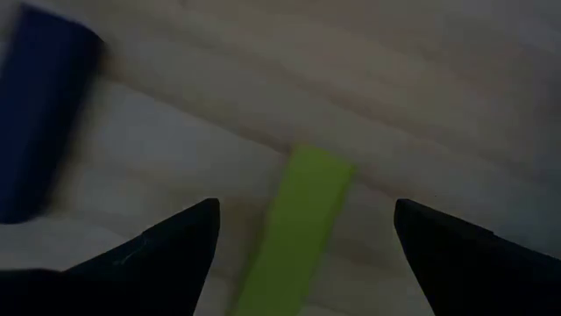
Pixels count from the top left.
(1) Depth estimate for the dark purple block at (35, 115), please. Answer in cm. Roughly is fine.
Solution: 10 centimeters, roughly.
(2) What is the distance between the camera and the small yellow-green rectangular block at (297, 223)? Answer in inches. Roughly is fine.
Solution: Looks like 5 inches.
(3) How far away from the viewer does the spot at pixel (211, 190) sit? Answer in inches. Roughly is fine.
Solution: The spot at pixel (211, 190) sits about 5 inches away.
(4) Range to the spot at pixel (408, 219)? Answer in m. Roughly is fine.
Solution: Roughly 0.10 meters.
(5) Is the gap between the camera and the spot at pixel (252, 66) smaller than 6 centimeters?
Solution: No.
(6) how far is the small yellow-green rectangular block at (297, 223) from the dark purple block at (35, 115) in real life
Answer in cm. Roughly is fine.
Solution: Close to 10 centimeters.
